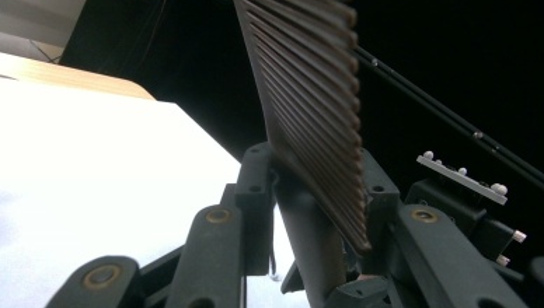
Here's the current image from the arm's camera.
### How far back from the lens is the spot at (222, 69) (millimeters)? Just the number.
1335

### So is the spot at (504, 133) further from the camera than 690 millimetres, would you say? Reply YES or NO.
YES

### closer one? the spot at (23, 262) / the spot at (391, 14)
spot at (23, 262)

